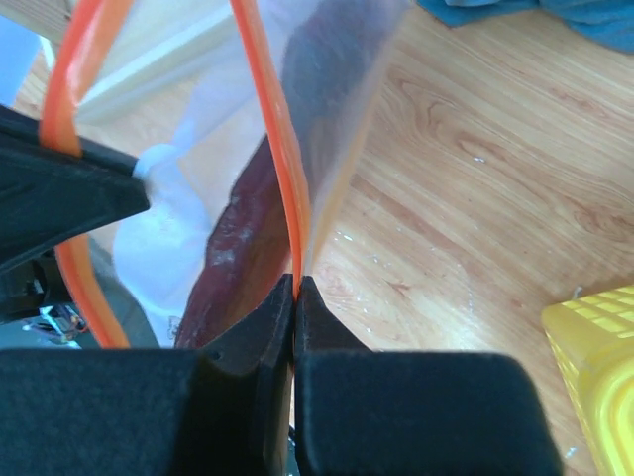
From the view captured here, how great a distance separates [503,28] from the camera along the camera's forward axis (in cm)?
36.5

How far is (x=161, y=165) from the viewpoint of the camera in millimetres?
138

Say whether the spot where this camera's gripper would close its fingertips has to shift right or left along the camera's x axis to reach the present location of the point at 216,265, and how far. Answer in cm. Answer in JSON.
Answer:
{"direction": "left", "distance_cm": 3.4}

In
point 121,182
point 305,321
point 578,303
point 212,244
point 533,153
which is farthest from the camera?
point 533,153

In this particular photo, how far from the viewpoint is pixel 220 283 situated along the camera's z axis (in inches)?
6.26

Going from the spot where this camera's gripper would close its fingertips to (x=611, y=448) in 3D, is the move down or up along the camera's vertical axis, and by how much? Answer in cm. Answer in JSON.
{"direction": "down", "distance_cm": 5.8}

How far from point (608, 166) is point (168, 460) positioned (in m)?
0.425

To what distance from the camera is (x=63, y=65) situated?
105 mm

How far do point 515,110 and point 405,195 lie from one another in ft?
0.424

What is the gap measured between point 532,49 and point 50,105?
40.0 centimetres

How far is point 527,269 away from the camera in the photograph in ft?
1.188

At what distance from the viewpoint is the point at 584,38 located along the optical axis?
34.6 cm

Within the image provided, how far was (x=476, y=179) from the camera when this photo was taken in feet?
1.229

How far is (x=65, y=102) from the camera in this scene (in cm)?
11.0

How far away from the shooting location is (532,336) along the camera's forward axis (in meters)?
0.362

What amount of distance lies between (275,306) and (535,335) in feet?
1.123

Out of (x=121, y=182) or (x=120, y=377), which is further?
(x=121, y=182)

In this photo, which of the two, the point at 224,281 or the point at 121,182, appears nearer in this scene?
the point at 121,182

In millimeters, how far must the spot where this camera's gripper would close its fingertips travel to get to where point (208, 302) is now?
40

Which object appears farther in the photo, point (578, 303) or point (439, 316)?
point (439, 316)

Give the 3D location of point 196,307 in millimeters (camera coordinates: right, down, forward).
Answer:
(-49, 30, 160)

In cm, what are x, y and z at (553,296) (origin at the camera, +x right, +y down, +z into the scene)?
(22.3, 5.6, 35.6)

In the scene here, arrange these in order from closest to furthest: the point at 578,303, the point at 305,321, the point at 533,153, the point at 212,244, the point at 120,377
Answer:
1. the point at 120,377
2. the point at 305,321
3. the point at 212,244
4. the point at 578,303
5. the point at 533,153

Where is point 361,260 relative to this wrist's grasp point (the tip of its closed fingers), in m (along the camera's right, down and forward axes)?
(0.056, 0.007, 0.260)

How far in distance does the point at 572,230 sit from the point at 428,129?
16.3 cm

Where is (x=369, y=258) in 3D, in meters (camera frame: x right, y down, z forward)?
(0.058, 0.024, 0.406)
